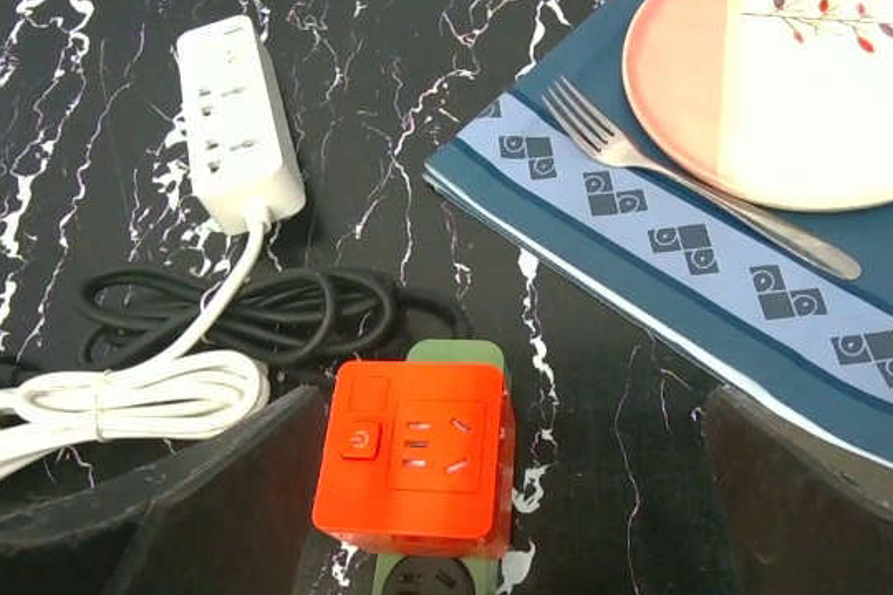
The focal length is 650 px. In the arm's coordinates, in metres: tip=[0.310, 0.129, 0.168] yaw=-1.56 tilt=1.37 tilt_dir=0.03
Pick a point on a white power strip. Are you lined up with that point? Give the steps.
White power strip: at (241, 148)
Spot straight below the gripper: (557, 535)
Error right in the picture ~ -0.160 m
Error up in the picture ~ 0.196 m
Picture right, in the arm's axes = (cos(yaw), sin(yaw)) = (cos(-1.56), sin(-1.56)) = (0.011, -1.000)
Picture up, in the arm's axes = (-sin(yaw), cos(yaw)) = (1.000, 0.011)
Move = error right * picture right + error up * picture up = -0.160 * (0.011, -1.000) + 0.196 * (1.000, 0.011) = (0.194, 0.162) m
New position = tip + move = (0.310, 0.129) + (0.194, 0.162) = (0.504, 0.291) m
Length of the move = sqrt(0.194**2 + 0.162**2) = 0.253 m
Lined up (within 0.02 m)? 0.253 >= 0.02, so no
